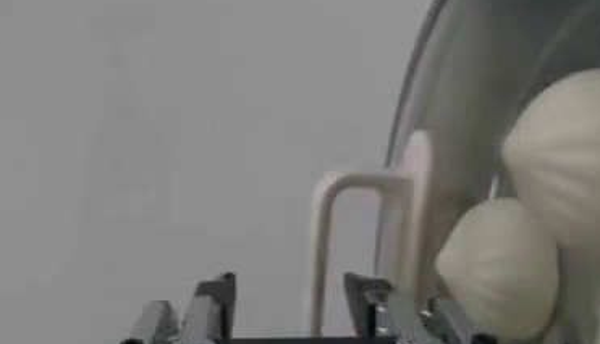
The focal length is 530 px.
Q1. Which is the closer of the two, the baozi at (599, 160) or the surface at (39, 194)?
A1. Checking the baozi at (599, 160) against the surface at (39, 194), the one with less depth is the baozi at (599, 160).

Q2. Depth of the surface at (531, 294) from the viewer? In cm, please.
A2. From the lens, the surface at (531, 294) is about 27.4 cm away.

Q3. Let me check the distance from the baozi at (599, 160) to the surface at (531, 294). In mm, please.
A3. The distance from the baozi at (599, 160) to the surface at (531, 294) is 95 mm.

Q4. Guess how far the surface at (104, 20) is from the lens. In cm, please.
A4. Looking through the camera, the surface at (104, 20) is about 49.8 cm away.

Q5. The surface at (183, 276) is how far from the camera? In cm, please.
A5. Relative to the camera, the surface at (183, 276) sits at a depth of 51.3 cm.

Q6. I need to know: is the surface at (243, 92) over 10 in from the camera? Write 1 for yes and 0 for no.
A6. 1

